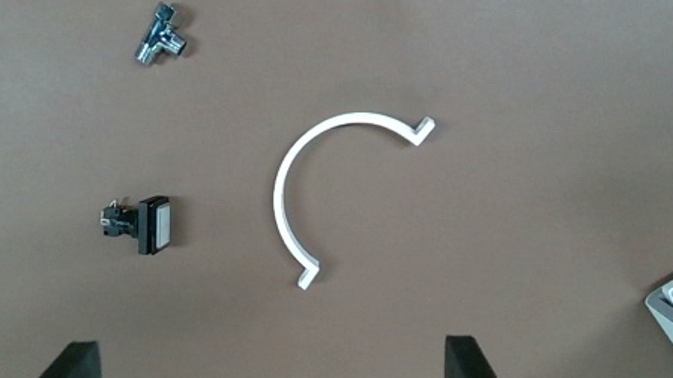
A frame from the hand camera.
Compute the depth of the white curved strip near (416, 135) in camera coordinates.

0.531 metres.

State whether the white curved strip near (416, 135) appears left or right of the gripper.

Right.

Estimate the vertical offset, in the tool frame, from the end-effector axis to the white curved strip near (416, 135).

Up 0.026 metres.

